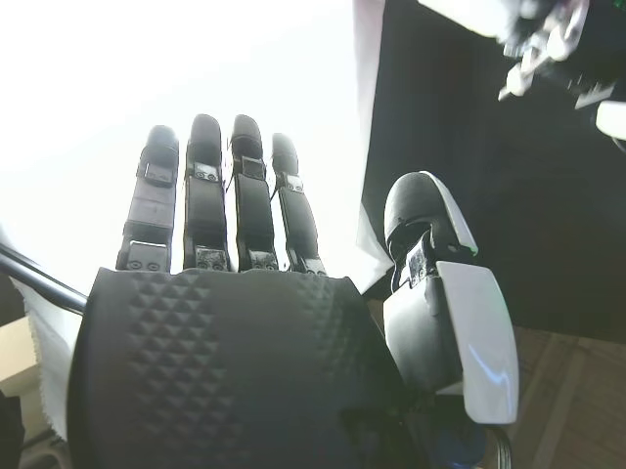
range to the spot at pixel (x=52, y=236) (cm): 35.8
depth of the spot at pixel (x=23, y=257) (cm): 34.8
lens-to-spot at pixel (x=14, y=193) distance (cm): 31.8
the spot at pixel (x=18, y=182) depth value (cm): 31.6
camera depth of the spot at pixel (x=12, y=267) (cm): 32.7
nearest pick (the spot at pixel (x=47, y=355), the spot at pixel (x=30, y=183)): spot at pixel (x=30, y=183)
distance between the spot at pixel (x=23, y=257) and the spot at pixel (x=18, y=182) (cm): 9.1
